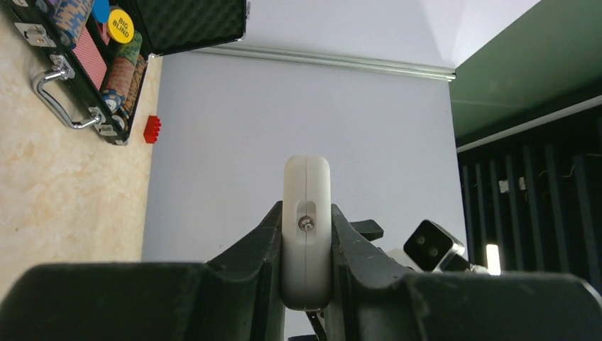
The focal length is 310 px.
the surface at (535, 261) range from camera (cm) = 209.6
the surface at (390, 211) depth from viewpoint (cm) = 93.6
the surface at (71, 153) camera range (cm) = 43.1
